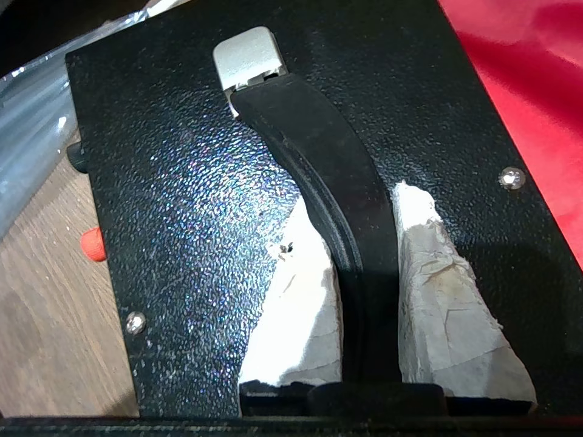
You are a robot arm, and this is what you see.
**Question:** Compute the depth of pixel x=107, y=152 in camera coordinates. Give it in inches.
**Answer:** 7.1 inches

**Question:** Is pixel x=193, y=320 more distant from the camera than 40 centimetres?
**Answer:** nope

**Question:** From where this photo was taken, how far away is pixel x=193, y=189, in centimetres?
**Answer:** 16.7 centimetres

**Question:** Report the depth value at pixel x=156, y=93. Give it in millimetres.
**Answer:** 180 millimetres

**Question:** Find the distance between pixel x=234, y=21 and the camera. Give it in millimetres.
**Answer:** 170 millimetres

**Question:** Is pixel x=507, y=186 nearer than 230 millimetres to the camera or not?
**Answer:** yep

